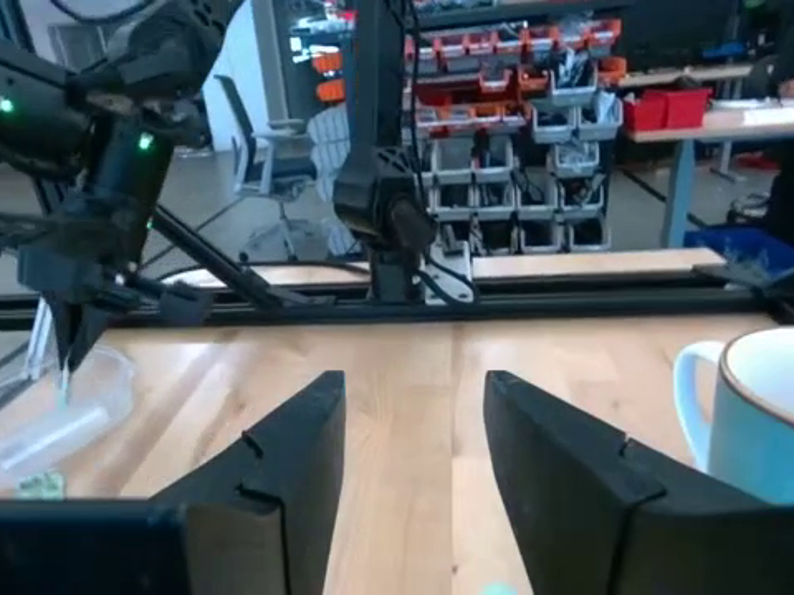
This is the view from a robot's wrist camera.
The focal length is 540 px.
**Question:** The distance from the gripper fingertips to the mug at pixel x=791, y=443 is what?
**Answer:** 7.7 inches.

